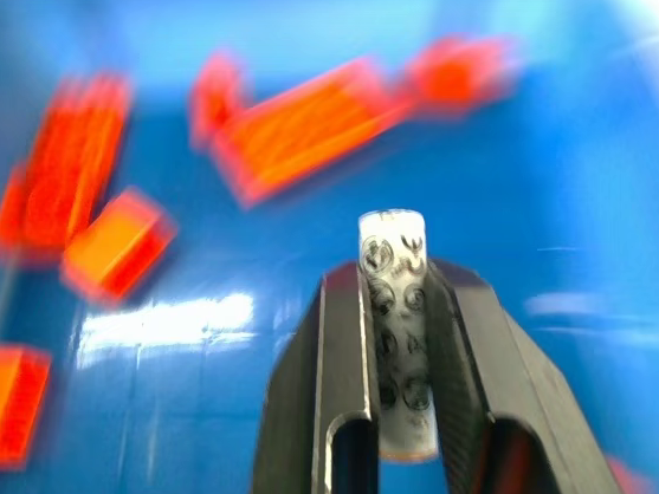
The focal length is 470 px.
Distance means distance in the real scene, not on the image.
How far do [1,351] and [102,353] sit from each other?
0.04 m

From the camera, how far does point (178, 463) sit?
0.471 ft

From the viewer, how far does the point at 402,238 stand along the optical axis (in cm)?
9.4

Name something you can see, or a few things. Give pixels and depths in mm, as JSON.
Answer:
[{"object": "battery", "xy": [396, 333], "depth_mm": 89}]

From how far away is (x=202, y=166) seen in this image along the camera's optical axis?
184 millimetres

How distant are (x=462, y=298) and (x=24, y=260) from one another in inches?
6.48

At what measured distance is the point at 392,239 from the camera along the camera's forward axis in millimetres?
94

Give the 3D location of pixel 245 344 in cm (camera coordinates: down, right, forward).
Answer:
(3.3, -2.8, 15.8)

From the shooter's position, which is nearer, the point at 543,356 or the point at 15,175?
the point at 543,356

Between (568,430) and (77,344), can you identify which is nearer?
(568,430)

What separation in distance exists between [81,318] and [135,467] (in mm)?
54

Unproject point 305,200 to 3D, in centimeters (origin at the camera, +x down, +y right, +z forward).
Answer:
(-1.8, -0.9, 17.5)

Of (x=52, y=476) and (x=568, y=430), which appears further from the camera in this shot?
(x=52, y=476)

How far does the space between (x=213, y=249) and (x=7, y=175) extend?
86 millimetres

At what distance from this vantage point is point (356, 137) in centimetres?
18.2

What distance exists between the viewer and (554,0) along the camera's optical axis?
164 millimetres

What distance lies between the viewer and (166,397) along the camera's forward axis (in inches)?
5.98

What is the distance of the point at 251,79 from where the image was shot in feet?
0.66
